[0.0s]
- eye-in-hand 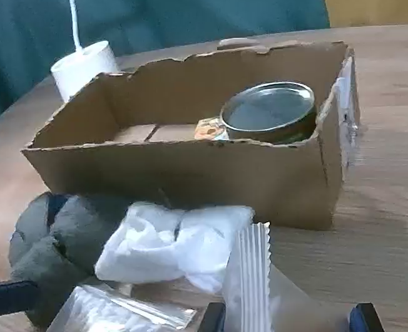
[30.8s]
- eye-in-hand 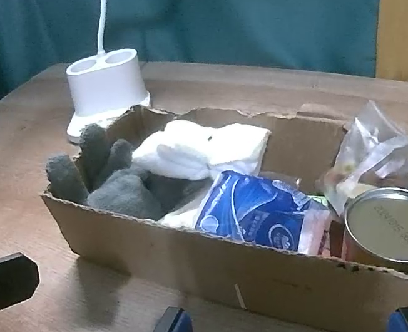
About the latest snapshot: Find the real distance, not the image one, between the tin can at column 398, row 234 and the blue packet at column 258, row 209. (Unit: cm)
7.9
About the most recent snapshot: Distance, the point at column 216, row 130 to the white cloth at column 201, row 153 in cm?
2.7
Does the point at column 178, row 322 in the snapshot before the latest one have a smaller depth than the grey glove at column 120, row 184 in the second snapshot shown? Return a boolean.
true
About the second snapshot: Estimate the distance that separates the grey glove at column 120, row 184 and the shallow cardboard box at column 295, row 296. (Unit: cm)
14.5
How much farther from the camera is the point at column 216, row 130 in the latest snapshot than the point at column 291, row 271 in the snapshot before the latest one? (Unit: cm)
8.1
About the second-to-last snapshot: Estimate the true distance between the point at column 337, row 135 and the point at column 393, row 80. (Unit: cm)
16.9
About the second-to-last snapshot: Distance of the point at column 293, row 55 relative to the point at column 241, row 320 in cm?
22.9
